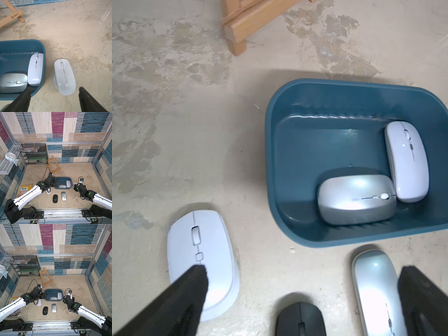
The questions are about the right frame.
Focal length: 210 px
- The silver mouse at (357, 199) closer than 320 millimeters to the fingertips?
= Yes.
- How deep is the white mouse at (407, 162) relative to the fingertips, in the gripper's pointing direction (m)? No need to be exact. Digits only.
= 0.19
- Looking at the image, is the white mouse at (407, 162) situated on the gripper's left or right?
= right
